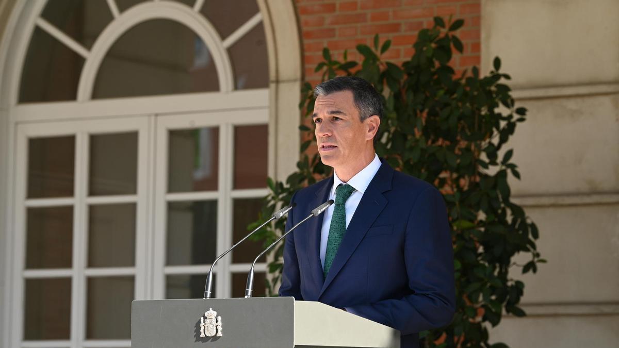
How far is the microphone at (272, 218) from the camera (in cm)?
452.5
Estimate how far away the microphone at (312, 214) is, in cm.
455.5
